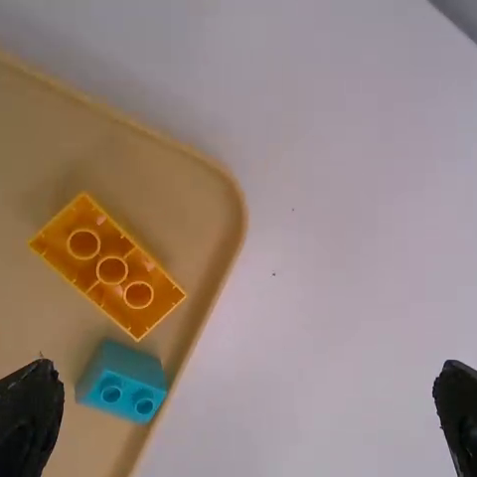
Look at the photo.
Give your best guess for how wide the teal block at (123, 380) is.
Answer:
About 1.6 in
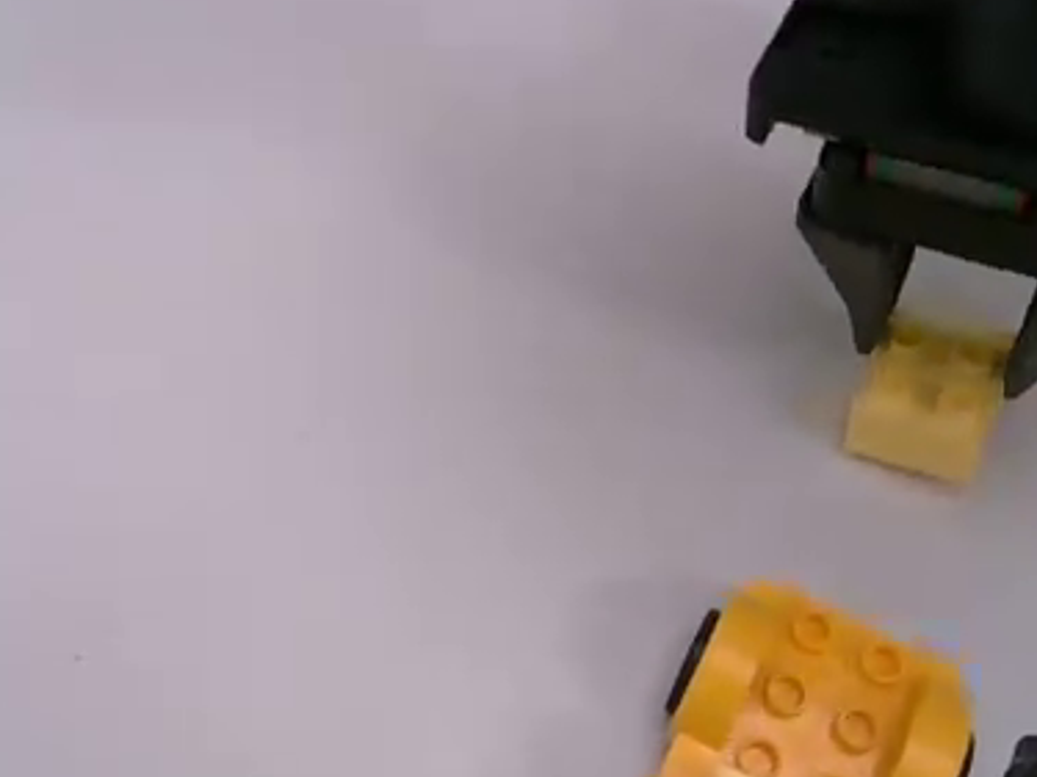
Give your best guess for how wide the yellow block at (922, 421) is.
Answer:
About 1.3 in
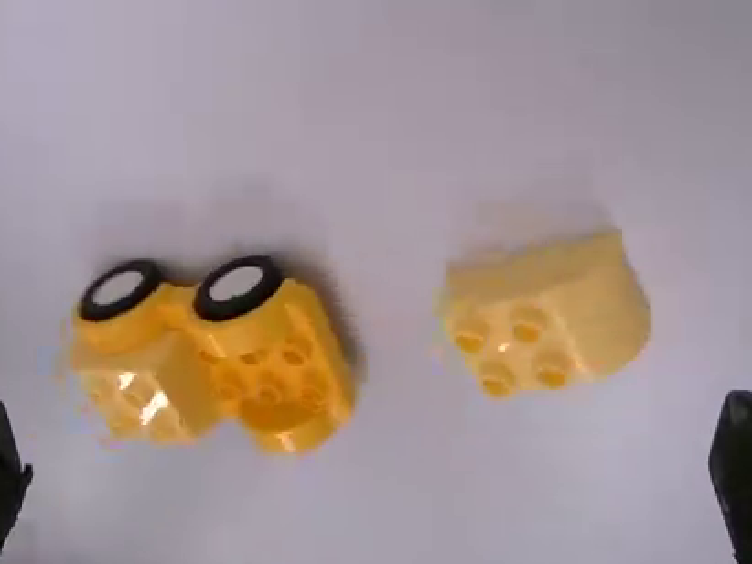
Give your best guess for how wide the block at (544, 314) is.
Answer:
About 2.1 in
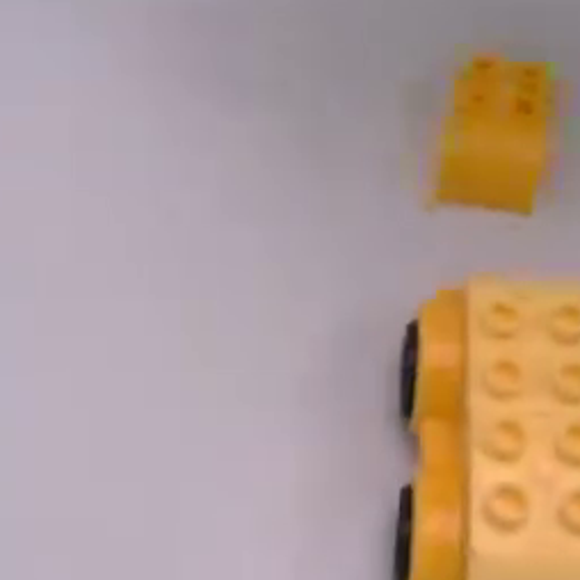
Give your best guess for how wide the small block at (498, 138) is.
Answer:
About 1.3 in
